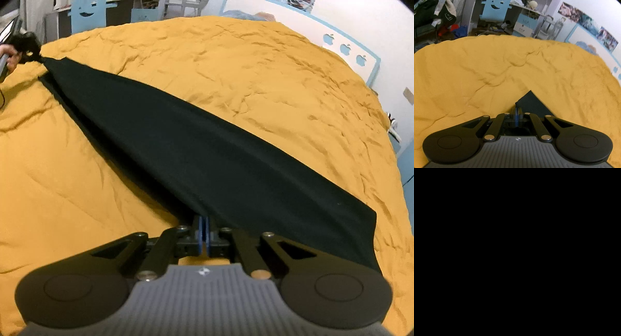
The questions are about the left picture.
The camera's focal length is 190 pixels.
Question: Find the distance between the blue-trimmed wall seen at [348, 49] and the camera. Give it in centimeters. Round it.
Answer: About 99 cm.

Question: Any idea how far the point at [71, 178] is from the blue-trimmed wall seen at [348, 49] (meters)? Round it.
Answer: ~1.84 m

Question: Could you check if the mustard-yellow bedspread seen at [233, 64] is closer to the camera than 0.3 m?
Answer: No

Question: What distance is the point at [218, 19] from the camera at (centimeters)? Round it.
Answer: Maybe 95 cm.

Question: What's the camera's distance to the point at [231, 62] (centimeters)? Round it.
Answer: That's 62 cm.

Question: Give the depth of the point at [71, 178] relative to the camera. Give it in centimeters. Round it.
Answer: That's 20 cm.

